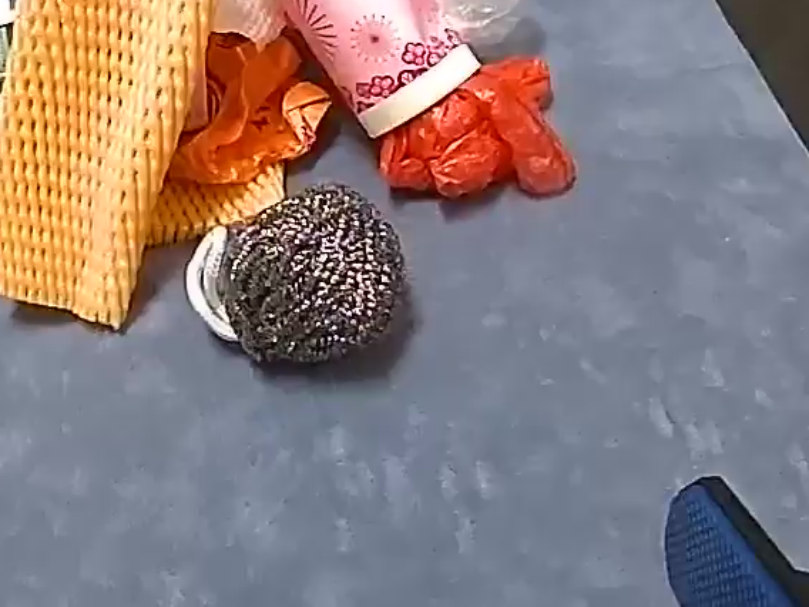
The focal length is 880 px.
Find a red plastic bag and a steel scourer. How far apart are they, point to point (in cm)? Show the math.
Red plastic bag: at (476, 147), depth: about 31.6 cm
Steel scourer: at (315, 271), depth: about 25.9 cm
Offset in the image plane: about 7.3 cm
Depth offset = 31.6 - 25.9 = 5.7 cm
Total distance = sqrt(offset in the image plane^2 + depth offset^2) = sqrt(7.3^2 + 5.7^2) = 9.3 cm
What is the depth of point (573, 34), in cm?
39.9
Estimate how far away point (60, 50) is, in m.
0.282
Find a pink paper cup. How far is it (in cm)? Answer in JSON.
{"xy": [371, 20], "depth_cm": 30.5}
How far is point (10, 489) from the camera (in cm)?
27.1
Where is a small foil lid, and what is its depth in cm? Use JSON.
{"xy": [207, 289], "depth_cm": 29.0}
